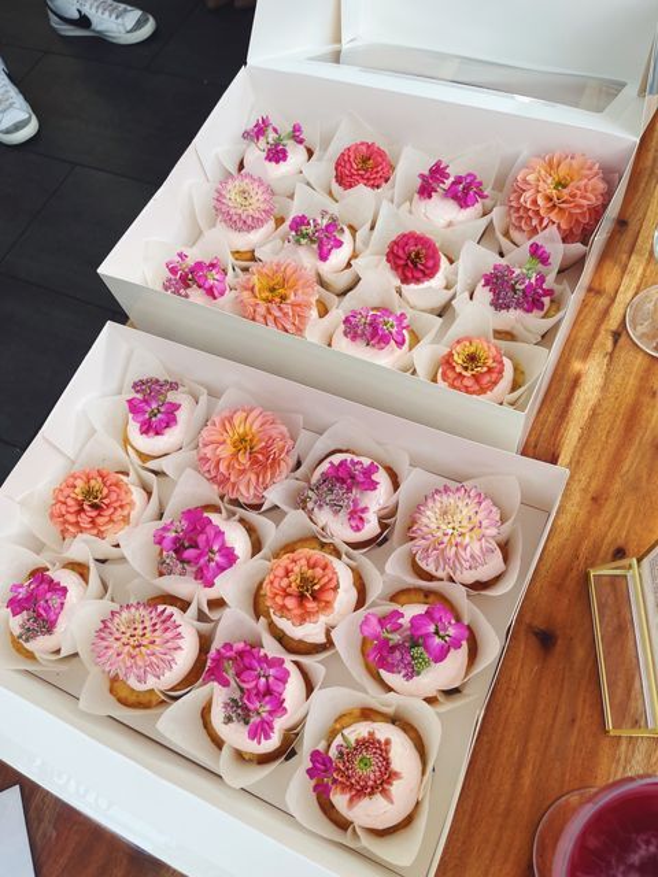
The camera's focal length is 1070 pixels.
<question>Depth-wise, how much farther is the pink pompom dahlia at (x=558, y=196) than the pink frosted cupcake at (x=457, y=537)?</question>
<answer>0.124 m</answer>
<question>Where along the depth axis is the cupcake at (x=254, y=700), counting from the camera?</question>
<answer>0.625 m</answer>
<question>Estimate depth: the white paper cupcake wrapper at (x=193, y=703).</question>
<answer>0.662 m</answer>
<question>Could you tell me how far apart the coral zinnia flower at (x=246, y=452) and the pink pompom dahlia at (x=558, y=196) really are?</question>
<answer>0.299 m</answer>
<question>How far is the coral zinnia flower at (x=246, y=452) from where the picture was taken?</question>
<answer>0.714 m</answer>
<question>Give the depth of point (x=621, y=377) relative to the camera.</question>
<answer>0.696 m</answer>
